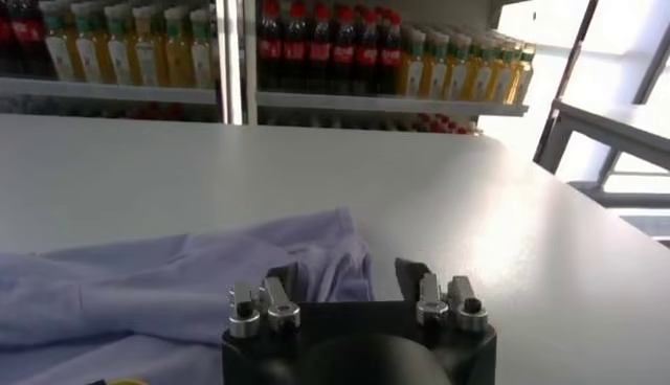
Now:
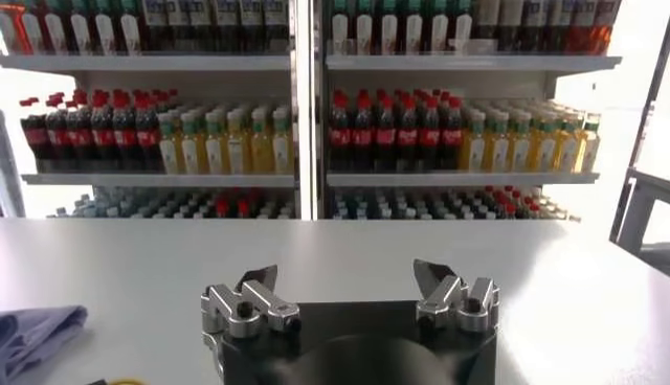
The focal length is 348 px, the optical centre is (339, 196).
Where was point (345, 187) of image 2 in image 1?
[276, 108]
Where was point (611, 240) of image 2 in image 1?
hidden
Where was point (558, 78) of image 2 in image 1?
[503, 7]
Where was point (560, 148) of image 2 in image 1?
[496, 77]
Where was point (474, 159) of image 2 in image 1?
[412, 84]
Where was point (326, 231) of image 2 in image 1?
[231, 135]
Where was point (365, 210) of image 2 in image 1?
hidden
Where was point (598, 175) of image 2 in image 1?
[527, 108]
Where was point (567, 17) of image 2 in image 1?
out of view
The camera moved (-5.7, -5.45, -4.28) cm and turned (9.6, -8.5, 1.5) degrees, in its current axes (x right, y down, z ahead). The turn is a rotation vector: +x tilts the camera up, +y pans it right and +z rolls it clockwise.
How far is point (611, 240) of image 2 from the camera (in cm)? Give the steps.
Same point in image 1: hidden, so can't triangulate
Depth by eye ≈ 108.9 cm
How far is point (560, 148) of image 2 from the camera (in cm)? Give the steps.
Same point in image 1: (496, 77)
Lens distortion: small
Without the rotation = (496, 77) rotated by (-9.6, 8.5, -1.5) degrees = (552, 128)
Shift in y = 128 − 148 = -20 px
Pixels from centre = 128 − 196 = -68 px
Depth = (focal length × move down − pixels from centre × move ahead) ÷ shift = (348 × (-5.45) − (-68) × (-4.28)) ÷ (-20) = (-1896.6 − 291.04) ÷ (-20) = -2187.64 ÷ (-20) = 109.4 cm
